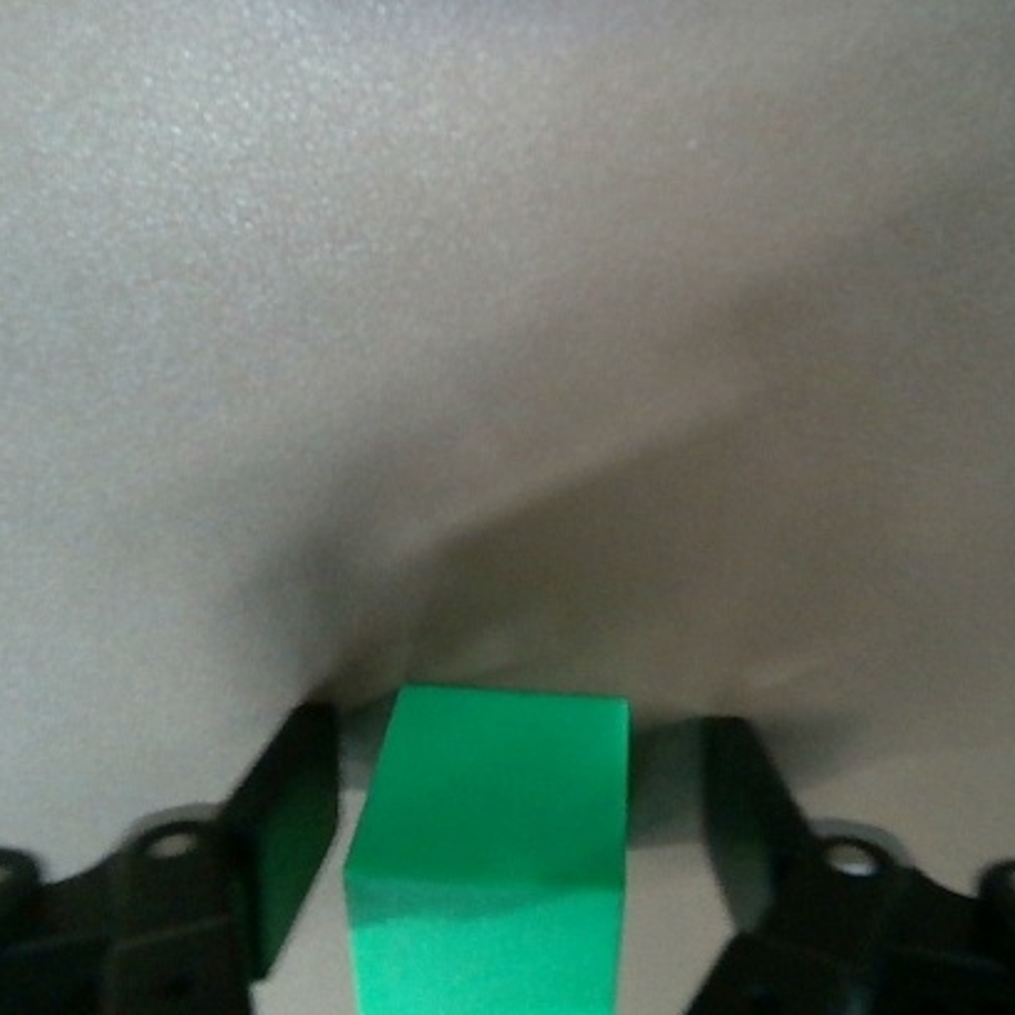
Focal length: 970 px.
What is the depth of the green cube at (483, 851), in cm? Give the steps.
True size ≈ 3.6 cm
Opposite edges: (351, 851), (626, 851)
Size in pixels = 626 - 351 = 275 px
Distance = focal length · true size / size in pixels = 970 · 3.6 / 275 = 12.7 cm
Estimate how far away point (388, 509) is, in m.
0.132
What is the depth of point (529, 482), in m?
0.129
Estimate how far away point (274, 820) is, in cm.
12.5
